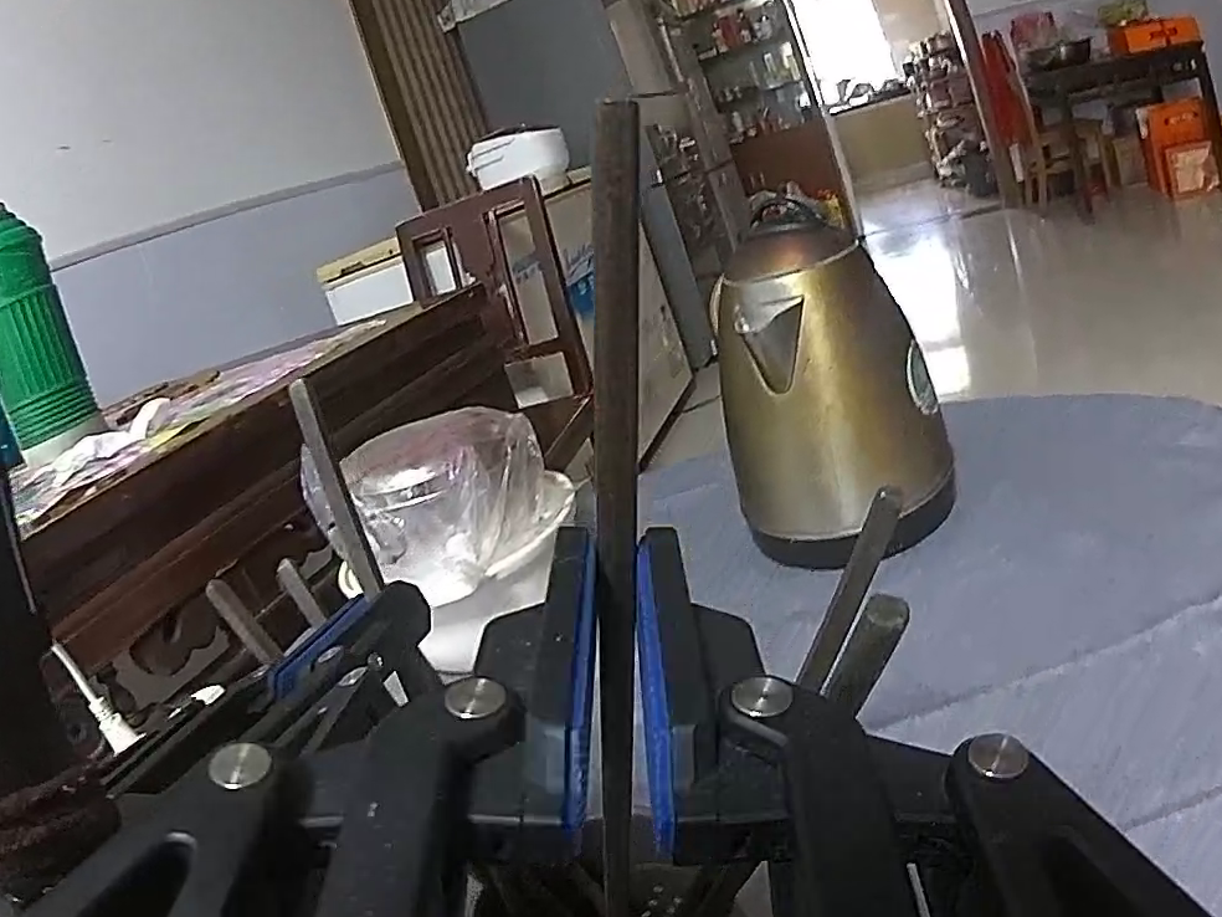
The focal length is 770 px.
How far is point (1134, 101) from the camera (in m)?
3.260
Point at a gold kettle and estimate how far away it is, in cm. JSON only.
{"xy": [831, 409], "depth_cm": 46.8}
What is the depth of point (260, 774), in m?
0.071
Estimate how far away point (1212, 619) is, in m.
0.287
